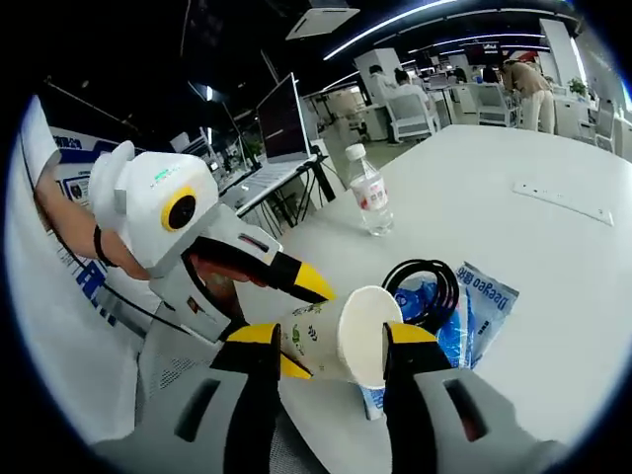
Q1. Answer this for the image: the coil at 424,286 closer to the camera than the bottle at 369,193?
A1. Yep

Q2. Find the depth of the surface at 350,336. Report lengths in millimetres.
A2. The depth is 99 mm.

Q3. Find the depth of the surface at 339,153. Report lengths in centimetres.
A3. Looks like 416.8 cm.

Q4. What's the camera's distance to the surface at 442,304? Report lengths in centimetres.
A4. Somewhere near 19.2 cm.

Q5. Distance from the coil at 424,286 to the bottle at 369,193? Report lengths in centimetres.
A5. About 18.3 cm apart.

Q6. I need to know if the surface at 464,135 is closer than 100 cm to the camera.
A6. Yep

